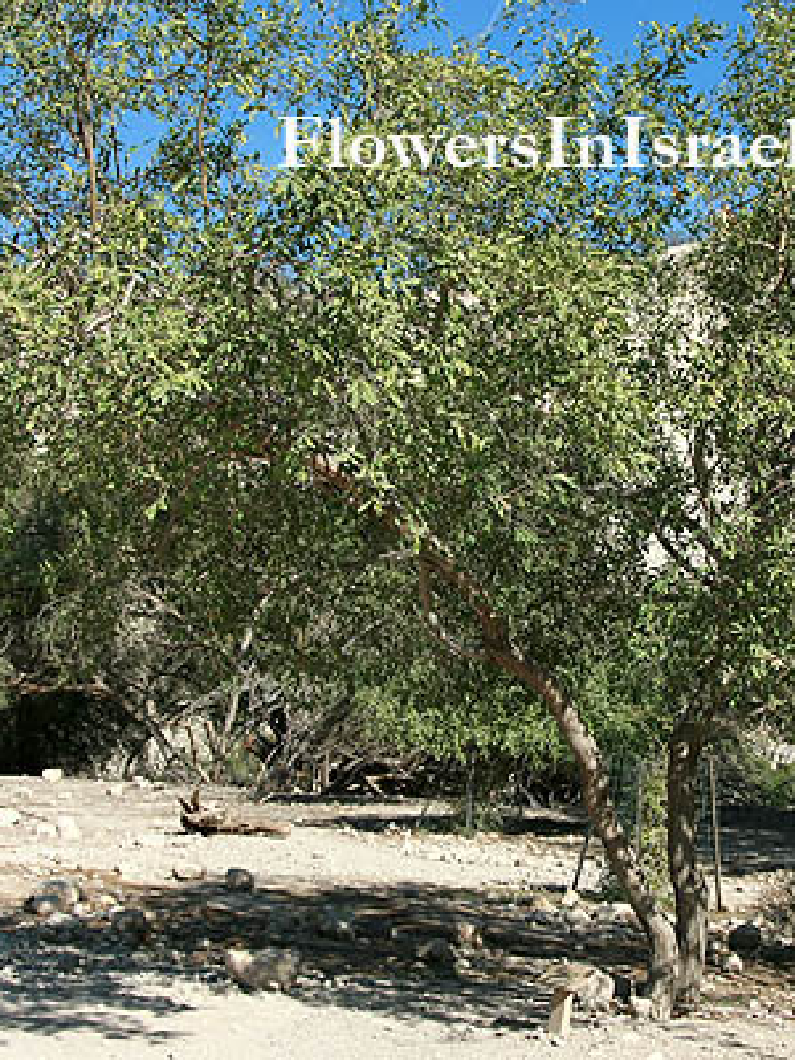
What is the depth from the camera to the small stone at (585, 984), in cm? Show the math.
Opposite edges: (554, 986), (616, 986)
True span across the line of sight ~ 36.9 cm
Apparent span = 616 - 554 = 62 px
Focal length ~ 1520 px
Distance from the camera = focal length * true span / apparent span = 1520 * 36.9 / 62 = 904.6 cm
